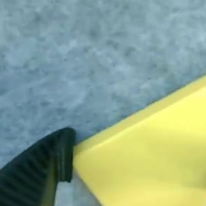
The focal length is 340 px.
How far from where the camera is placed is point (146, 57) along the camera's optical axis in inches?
4.13

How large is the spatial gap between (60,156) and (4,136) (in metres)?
0.03

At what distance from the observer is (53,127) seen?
0.390 ft

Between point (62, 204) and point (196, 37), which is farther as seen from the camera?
point (62, 204)

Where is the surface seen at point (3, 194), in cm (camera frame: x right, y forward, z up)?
(-2.6, 8.9, -2.3)

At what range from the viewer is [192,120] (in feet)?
0.34

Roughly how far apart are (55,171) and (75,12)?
0.05 meters

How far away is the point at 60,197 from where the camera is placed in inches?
5.17

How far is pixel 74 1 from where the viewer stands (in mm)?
99

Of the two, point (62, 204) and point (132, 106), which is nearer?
point (132, 106)

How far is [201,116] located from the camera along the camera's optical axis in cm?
10.3

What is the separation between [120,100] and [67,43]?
2.6 centimetres

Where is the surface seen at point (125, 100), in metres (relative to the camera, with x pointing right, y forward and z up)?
(0.008, 0.112, 0.001)

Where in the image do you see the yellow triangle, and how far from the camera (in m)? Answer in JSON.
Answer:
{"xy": [168, 156], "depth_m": 0.109}

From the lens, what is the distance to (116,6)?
0.325 ft

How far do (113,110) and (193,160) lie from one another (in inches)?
1.19

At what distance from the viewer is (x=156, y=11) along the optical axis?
0.324 ft
